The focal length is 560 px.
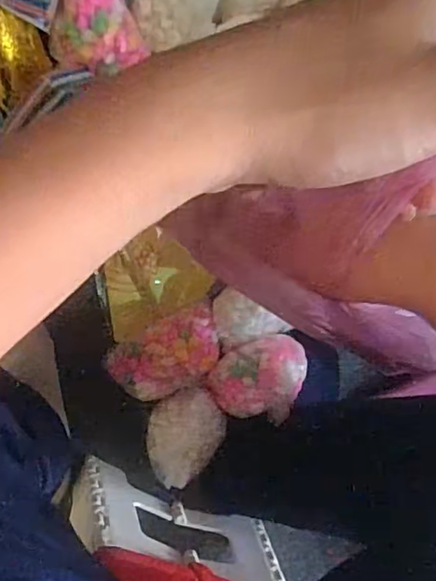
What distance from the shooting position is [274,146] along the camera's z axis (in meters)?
0.164

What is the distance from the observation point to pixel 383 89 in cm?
15.8

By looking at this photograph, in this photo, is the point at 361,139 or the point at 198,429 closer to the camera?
the point at 361,139

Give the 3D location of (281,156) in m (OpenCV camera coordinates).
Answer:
(0.018, -0.037, 0.166)

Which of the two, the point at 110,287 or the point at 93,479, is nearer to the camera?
the point at 93,479

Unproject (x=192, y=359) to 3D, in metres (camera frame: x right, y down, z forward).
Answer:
(-0.028, 0.076, 0.603)

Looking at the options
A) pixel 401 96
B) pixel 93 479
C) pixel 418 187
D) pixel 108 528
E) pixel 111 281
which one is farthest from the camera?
pixel 111 281

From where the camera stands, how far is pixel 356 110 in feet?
0.520

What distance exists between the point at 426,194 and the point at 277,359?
1.201 feet

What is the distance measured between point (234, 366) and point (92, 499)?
0.202 m

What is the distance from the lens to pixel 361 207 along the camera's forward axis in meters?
0.248

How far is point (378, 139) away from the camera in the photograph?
164 millimetres

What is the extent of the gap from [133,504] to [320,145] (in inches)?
20.18

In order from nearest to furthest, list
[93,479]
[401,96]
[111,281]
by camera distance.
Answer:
[401,96], [93,479], [111,281]

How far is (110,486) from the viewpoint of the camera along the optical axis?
58.6cm

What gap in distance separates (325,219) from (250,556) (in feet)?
1.441

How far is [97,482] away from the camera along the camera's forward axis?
0.581 m

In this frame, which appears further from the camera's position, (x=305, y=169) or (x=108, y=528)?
(x=108, y=528)

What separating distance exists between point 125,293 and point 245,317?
14.6cm

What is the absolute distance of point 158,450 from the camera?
61.5 cm

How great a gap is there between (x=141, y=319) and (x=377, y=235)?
0.440 m

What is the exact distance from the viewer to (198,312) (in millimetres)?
630

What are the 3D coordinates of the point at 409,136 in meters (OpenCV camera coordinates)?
(0.052, -0.041, 0.165)
